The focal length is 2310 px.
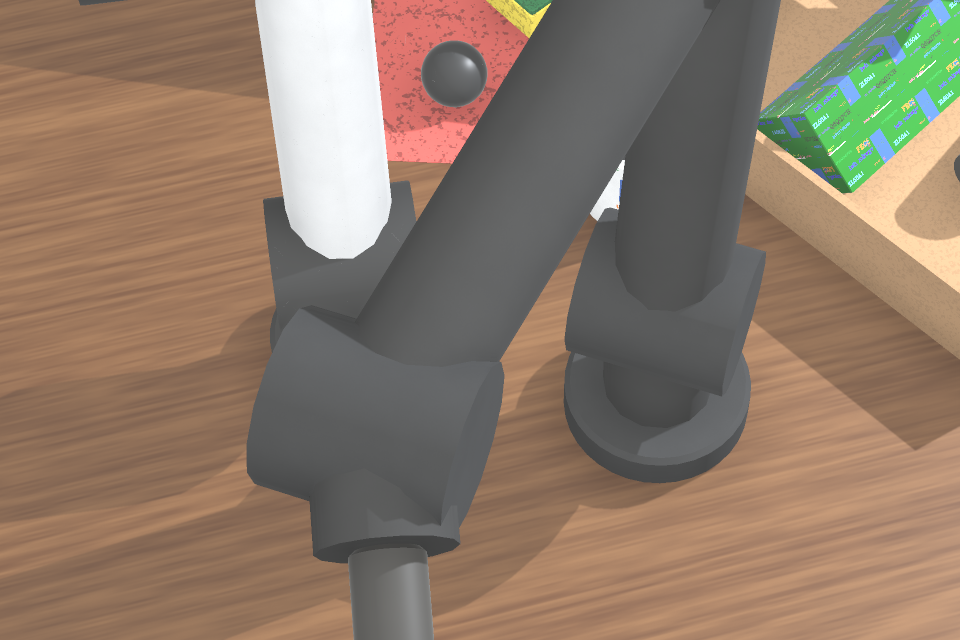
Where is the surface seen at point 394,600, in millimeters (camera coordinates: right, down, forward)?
(-45, 147, 1212)

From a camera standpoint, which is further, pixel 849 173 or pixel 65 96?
pixel 65 96

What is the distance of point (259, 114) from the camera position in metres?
1.837

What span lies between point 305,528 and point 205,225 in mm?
275

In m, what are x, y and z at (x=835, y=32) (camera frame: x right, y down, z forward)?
(0.287, -0.232, 1.867)

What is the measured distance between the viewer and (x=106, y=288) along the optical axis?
1.754m

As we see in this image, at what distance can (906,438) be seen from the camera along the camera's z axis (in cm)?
167.6

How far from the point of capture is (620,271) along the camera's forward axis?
5.005 feet

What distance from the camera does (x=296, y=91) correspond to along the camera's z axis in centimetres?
146.4

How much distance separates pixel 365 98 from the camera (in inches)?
58.37

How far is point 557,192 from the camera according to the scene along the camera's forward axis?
1230 millimetres

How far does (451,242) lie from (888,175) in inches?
25.95

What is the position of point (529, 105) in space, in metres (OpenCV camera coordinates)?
(0.026, -0.114, 1.231)

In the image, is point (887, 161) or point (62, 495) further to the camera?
point (887, 161)

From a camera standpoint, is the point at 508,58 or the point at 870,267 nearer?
the point at 870,267

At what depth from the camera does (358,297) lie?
5.161 ft

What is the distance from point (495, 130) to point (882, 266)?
0.553 metres

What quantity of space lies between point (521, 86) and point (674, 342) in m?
0.335

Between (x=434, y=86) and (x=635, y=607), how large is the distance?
45.2 centimetres

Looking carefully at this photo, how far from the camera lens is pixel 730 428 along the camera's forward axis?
1643mm

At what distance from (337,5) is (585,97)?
25.1cm
